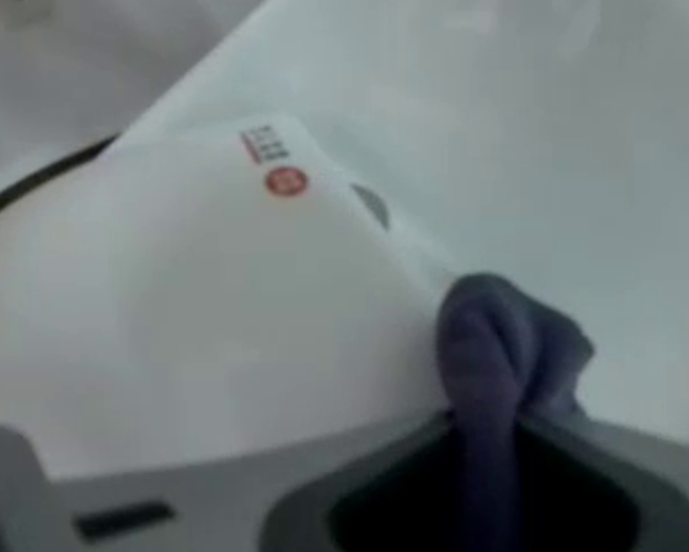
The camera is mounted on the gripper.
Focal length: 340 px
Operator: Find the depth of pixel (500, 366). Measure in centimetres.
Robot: 10.3
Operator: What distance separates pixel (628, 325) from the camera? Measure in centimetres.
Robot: 13.3
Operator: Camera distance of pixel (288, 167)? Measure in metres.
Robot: 0.192
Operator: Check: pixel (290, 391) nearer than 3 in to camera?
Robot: no
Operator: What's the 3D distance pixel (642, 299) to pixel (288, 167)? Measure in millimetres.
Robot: 199
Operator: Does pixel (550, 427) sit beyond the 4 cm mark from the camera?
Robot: yes
